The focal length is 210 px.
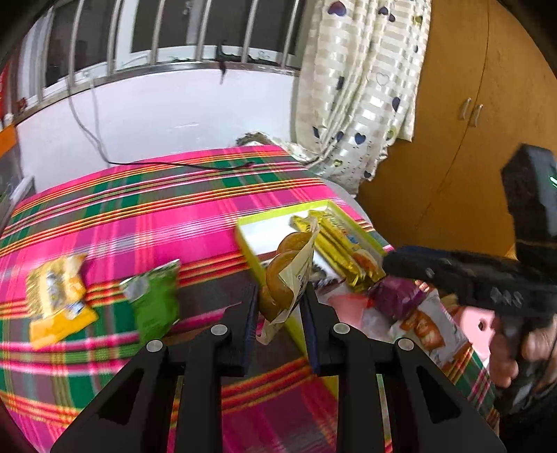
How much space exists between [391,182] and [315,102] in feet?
1.741

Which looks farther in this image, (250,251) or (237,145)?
(237,145)

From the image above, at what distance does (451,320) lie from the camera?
148mm

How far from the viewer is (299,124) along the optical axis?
0.683 m

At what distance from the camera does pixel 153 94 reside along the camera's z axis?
0.448 meters

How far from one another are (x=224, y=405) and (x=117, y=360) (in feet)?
0.358

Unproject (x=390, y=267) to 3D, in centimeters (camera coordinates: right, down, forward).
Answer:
(8.3, 2.5, 14.0)

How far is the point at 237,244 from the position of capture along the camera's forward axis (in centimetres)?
26.7

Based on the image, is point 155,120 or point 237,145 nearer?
point 155,120

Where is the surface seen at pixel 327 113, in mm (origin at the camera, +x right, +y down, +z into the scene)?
(173, -416, 641)

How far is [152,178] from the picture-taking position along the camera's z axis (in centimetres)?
35.0

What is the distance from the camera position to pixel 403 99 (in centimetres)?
62.8

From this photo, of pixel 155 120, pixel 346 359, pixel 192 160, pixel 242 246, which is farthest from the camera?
pixel 155 120

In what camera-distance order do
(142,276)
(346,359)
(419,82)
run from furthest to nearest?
(419,82) > (142,276) > (346,359)

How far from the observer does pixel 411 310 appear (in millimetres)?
179

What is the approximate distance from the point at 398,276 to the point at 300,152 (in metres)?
0.687

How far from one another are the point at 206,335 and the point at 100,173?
48.7 centimetres

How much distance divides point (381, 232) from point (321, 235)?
2.857 ft

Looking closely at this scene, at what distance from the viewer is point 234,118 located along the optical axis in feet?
2.043

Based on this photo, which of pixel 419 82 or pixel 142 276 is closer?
pixel 142 276

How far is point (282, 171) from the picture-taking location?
0.437 m

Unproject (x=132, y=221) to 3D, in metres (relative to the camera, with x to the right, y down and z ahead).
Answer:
(-0.211, -0.019, 0.263)

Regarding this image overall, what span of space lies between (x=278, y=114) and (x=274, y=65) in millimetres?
186
